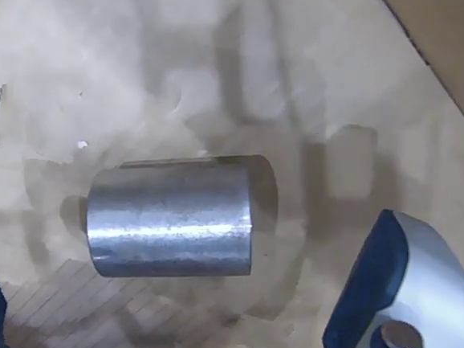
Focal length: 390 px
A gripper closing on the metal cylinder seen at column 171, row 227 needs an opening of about 0.054m.
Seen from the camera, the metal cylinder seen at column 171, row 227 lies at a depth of 0.128m.
